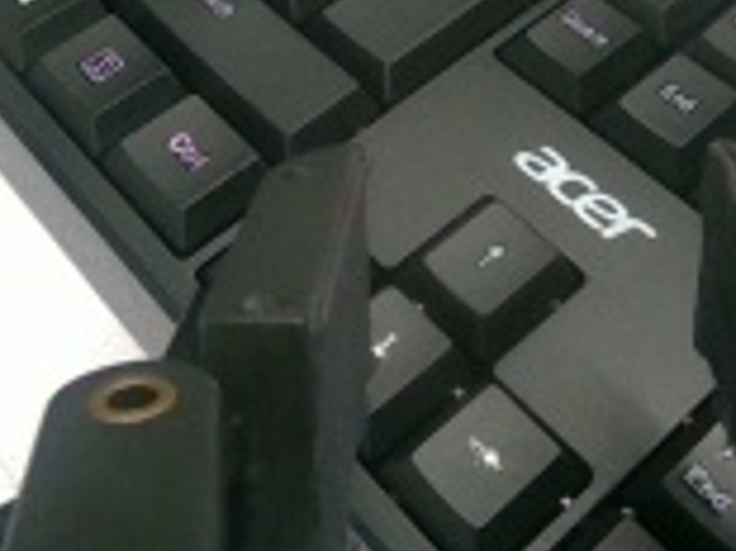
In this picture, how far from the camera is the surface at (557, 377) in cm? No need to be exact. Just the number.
13

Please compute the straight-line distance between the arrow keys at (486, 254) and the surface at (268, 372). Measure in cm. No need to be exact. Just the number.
7

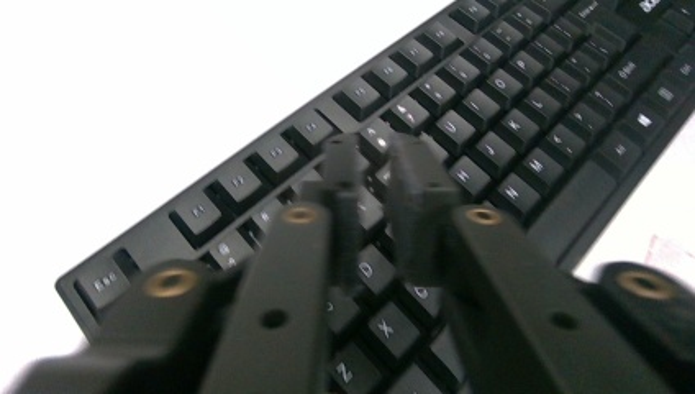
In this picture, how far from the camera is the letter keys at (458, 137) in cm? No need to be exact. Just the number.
15

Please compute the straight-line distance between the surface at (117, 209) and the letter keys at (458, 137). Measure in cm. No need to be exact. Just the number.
15

